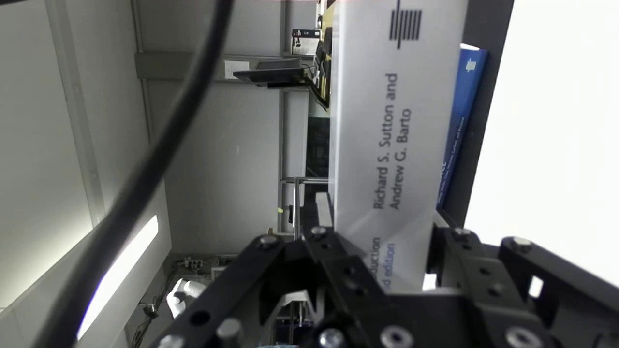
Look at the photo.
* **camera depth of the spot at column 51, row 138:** 2661 millimetres
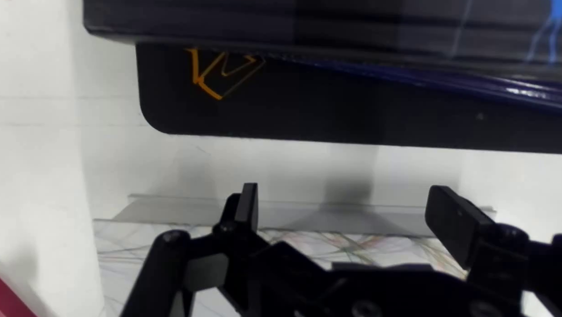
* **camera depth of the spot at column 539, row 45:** 91 millimetres
